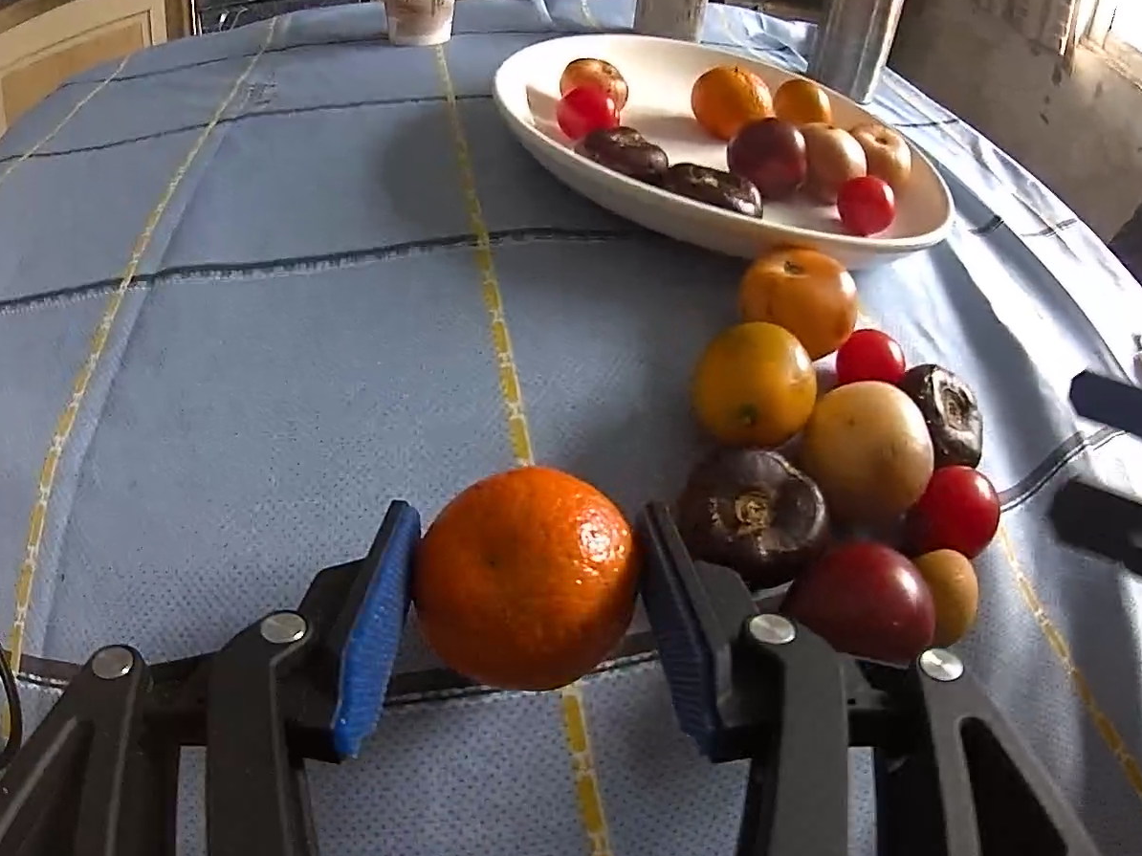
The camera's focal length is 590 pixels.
1. Order the smooth red tomato at [955, 512] and the large orange at [525, 577] by distance to the camera: which is closest?
the large orange
2. Estimate the distance that separates the plate at [658, 67] and the large orange at [525, 577]. Measure in inches. Round it. Spell it out.
fifteen inches
